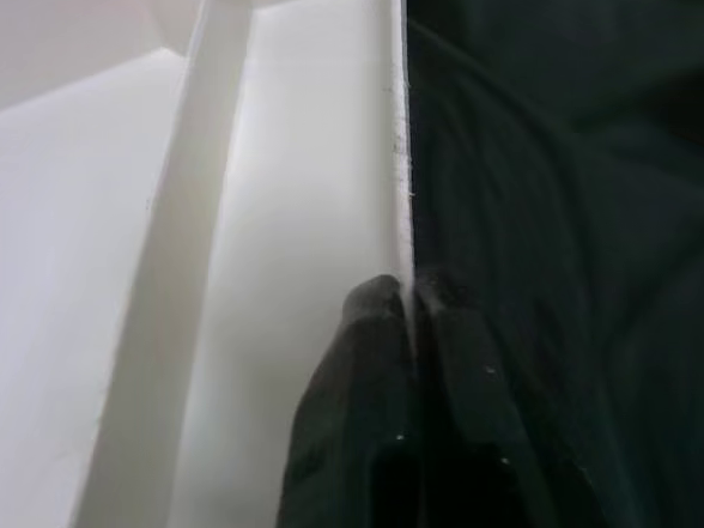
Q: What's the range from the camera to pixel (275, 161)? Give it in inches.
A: 6.8 inches
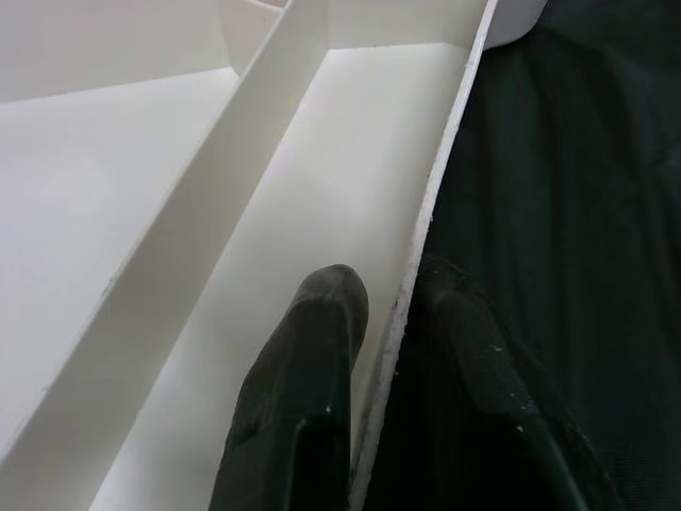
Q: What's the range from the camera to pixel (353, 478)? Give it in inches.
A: 2.6 inches
